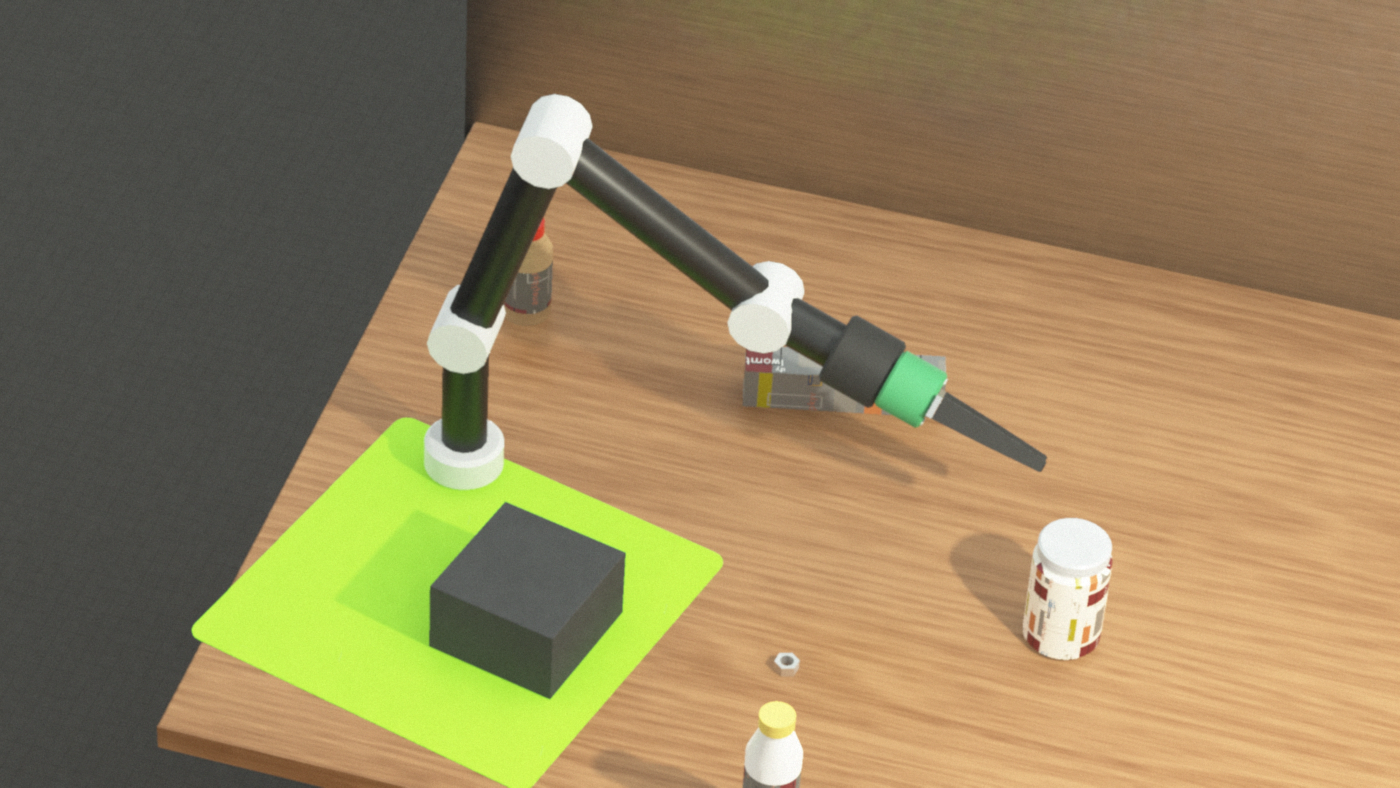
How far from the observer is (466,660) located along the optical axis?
371.7 cm

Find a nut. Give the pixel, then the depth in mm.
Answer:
(786,660), 3738 mm

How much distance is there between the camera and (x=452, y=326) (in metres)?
3.759

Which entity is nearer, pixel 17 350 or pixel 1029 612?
pixel 1029 612

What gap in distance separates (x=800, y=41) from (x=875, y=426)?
0.400m

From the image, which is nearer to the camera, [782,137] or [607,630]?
[607,630]

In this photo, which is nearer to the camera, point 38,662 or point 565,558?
point 565,558

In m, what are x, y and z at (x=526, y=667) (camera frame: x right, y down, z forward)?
(-0.150, 0.236, 3.681)

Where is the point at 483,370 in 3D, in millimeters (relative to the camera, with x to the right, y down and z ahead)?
(-194, -21, 3813)

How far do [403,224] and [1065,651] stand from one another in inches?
70.06

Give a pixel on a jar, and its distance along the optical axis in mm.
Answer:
(1068, 589), 3697 mm

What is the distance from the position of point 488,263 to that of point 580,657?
0.353 m

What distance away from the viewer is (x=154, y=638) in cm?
476.4

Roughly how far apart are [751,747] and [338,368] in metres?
1.709

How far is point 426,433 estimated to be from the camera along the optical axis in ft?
12.768

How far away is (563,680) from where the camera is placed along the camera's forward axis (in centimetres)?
370.3

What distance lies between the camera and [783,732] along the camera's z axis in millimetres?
3484

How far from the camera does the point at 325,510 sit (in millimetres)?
3855

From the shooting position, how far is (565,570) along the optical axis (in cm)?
370.4
